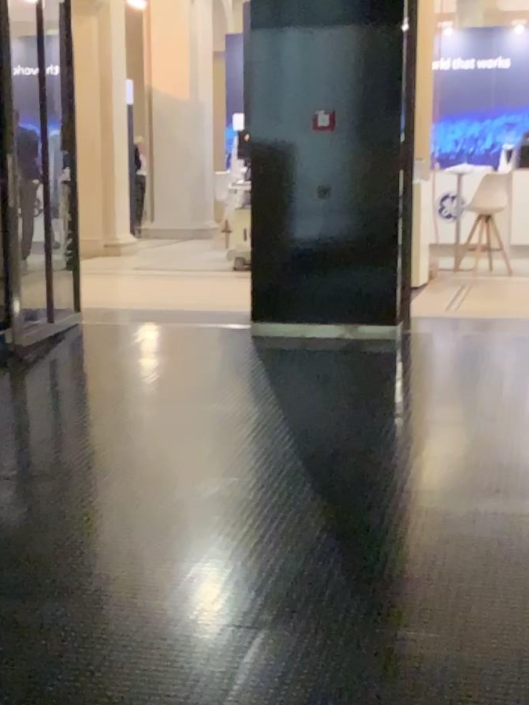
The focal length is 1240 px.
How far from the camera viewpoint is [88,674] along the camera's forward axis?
355 centimetres

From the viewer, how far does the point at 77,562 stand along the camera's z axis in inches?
173

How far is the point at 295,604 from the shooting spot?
4.01 metres

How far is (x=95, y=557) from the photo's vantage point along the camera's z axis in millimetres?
4427

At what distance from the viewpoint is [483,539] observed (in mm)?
4577
